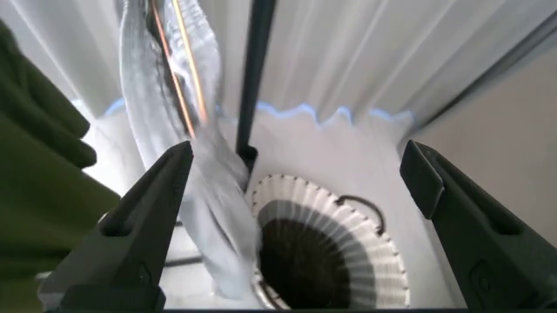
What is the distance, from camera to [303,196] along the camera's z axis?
877 millimetres

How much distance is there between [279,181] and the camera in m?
0.830
